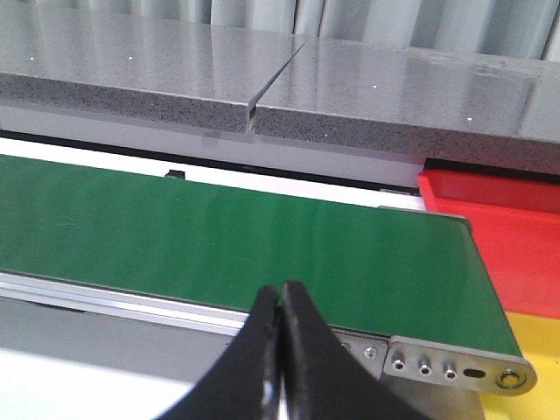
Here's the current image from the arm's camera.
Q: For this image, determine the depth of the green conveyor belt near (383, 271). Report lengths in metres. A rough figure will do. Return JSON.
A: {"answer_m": 0.30}
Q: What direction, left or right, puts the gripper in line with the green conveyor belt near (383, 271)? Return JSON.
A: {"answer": "right"}
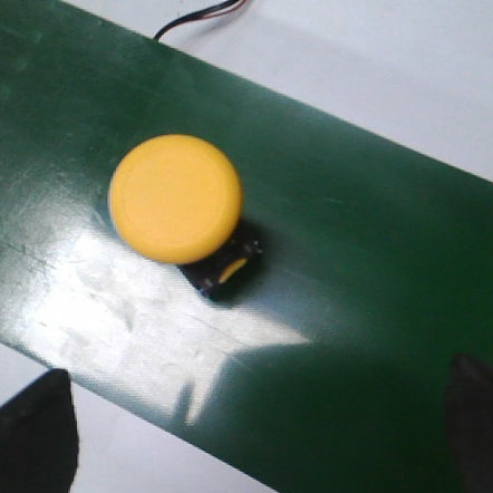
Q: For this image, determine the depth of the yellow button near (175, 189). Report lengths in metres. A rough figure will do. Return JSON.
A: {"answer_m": 0.16}
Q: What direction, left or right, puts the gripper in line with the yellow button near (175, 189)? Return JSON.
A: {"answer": "left"}
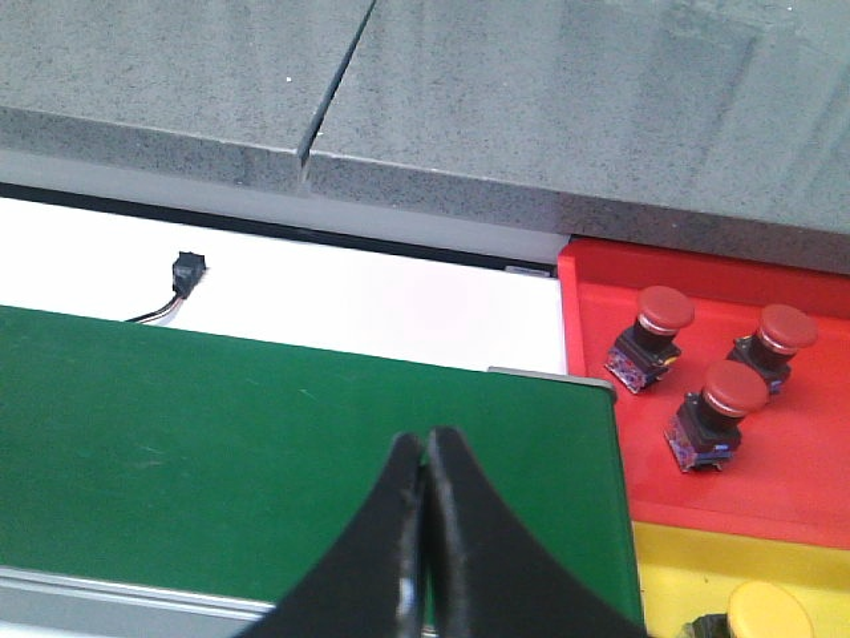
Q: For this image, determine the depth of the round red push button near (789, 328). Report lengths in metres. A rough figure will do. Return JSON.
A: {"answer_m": 0.43}
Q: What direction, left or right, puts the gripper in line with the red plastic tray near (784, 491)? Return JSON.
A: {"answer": "right"}
